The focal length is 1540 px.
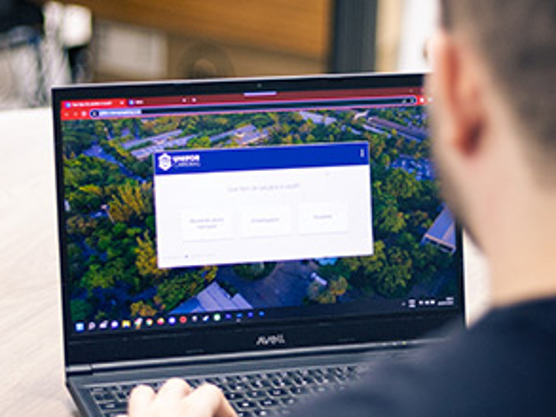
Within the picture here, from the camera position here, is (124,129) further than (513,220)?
Yes

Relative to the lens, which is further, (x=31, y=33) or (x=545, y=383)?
(x=31, y=33)

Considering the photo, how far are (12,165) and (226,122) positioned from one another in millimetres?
555

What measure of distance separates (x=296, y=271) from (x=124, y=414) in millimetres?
221

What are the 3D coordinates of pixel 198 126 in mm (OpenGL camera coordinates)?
(-70, 73, -1362)

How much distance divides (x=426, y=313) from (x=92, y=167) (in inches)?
13.1

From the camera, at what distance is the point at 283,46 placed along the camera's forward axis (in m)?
3.85

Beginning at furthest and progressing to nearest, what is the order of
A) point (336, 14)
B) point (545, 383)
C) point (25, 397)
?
point (336, 14)
point (25, 397)
point (545, 383)

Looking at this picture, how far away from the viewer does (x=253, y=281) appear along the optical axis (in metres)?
1.37

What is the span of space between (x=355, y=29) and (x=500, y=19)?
3093mm

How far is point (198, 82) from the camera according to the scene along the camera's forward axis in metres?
1.35

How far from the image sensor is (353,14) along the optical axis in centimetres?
377

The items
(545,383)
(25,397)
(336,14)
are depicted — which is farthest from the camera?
(336,14)

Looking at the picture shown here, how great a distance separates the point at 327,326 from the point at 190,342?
125 millimetres

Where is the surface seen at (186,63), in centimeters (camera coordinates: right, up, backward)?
(-25, 40, -427)

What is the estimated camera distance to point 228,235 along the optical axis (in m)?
1.36

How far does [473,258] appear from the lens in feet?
5.28

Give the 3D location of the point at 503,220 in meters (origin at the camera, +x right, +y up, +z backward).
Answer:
(0.11, -0.01, -0.73)

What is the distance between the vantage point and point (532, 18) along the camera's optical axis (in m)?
0.69

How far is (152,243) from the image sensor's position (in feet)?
4.42

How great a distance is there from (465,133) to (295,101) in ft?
2.11

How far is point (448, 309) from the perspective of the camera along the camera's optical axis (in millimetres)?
1421
